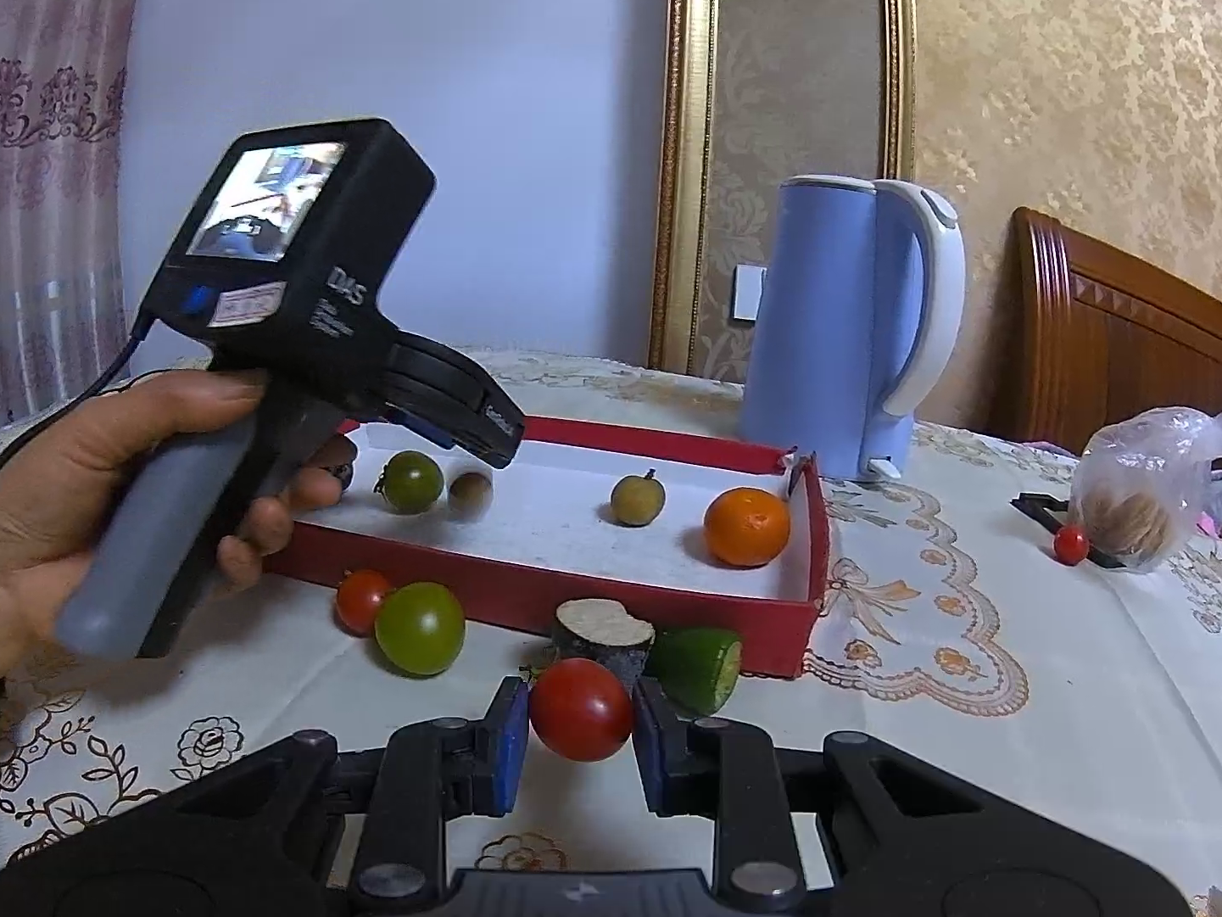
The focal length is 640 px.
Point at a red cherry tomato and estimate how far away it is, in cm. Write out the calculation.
Location: (578, 701)
Edges: (543, 673), (618, 748)
Apparent size = √((618 − 543)² + (748 − 673)²) = 106 px
Actual size ≈ 2.2 cm
Depth = focal length × actual size ÷ apparent size = 640 × 2.2 ÷ 106 = 13.3 cm
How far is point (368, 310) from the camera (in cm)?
17.6
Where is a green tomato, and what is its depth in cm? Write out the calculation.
Location: (418, 625)
Edges: (391, 592), (451, 664)
Apparent size = √((451 − 391)² + (664 − 592)²) = 94 px
Actual size ≈ 3.5 cm
Depth = focal length × actual size ÷ apparent size = 640 × 3.5 ÷ 94 = 23.8 cm
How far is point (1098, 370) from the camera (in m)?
0.813
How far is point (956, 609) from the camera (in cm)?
29.2
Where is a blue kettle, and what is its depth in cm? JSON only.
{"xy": [862, 299], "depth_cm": 40.6}
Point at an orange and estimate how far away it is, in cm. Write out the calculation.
Location: (748, 529)
Edges: (704, 527), (790, 527)
Apparent size = 790 − 704 = 86 px
Actual size ≈ 4.5 cm
Depth = focal length × actual size ÷ apparent size = 640 × 4.5 ÷ 86 = 33.5 cm
